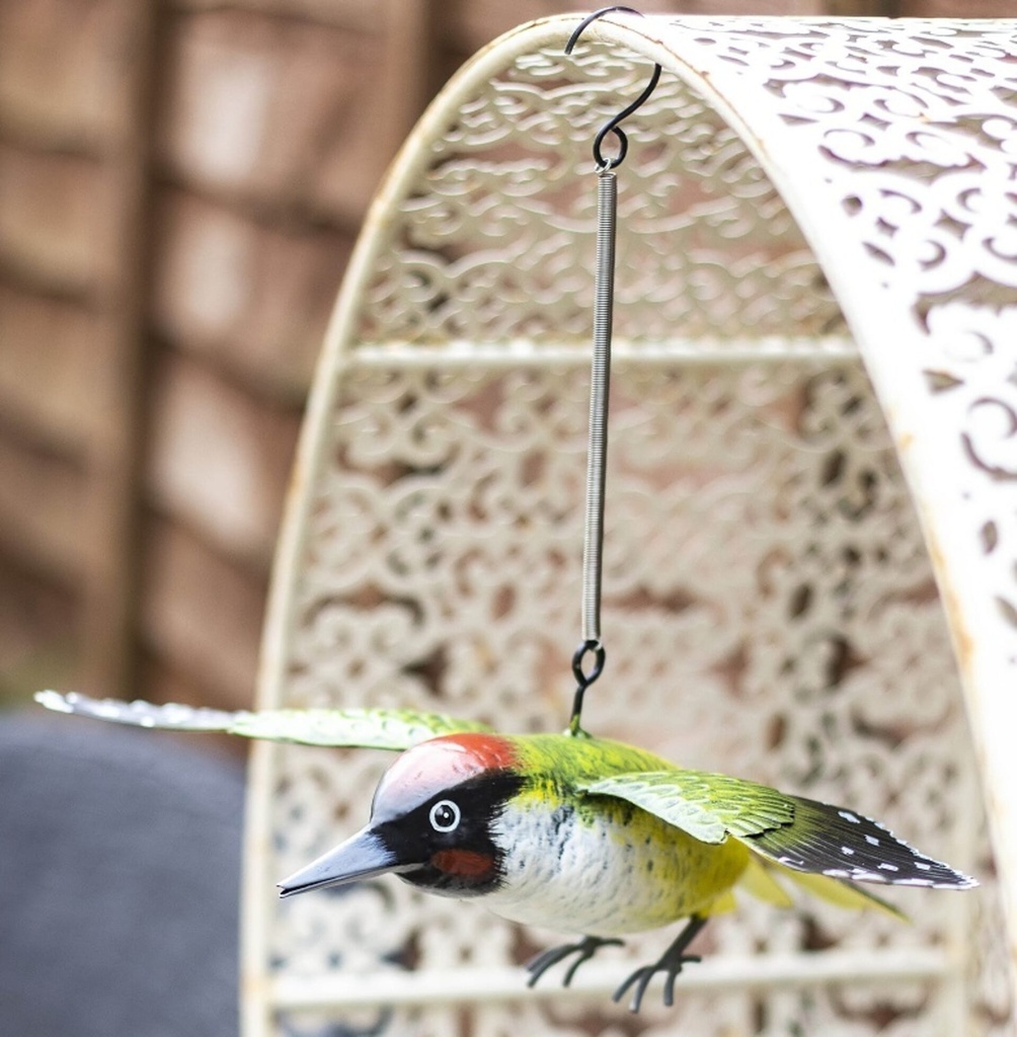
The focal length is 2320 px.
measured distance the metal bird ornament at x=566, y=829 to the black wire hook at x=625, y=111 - 23.4cm
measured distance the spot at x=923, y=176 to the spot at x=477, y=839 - 23.9cm
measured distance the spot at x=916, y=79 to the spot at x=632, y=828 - 25.3cm
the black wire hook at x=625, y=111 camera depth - 75.8cm
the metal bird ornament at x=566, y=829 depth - 72.4cm
